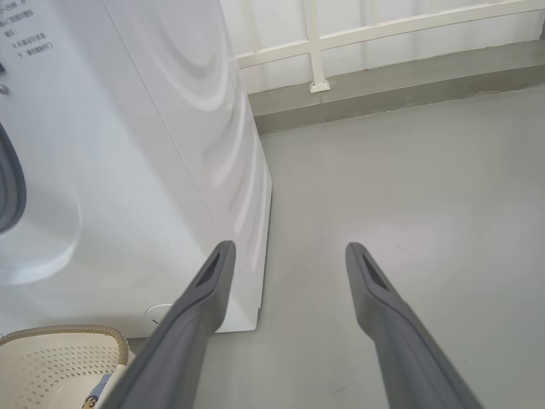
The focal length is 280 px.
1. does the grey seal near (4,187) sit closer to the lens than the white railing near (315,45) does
Yes.
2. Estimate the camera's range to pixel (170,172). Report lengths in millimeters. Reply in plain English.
The depth is 271 mm.
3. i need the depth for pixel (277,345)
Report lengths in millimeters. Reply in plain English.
Approximately 452 mm.
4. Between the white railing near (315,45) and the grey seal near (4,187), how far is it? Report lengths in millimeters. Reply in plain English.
Straight line: 908 mm.
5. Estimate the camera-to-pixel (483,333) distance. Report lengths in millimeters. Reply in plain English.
388 mm, roughly.
